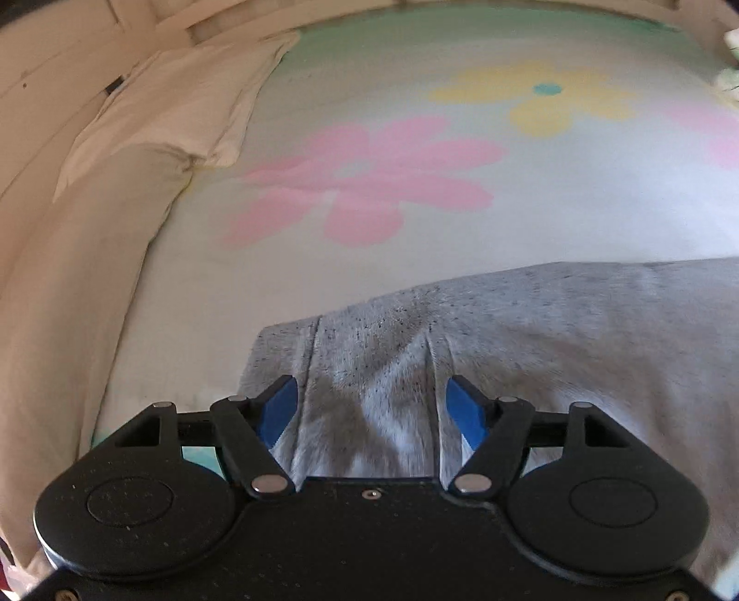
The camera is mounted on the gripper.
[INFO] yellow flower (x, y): (540, 100)
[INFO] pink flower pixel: (366, 181)
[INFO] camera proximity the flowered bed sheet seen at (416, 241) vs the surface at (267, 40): flowered bed sheet seen at (416, 241)
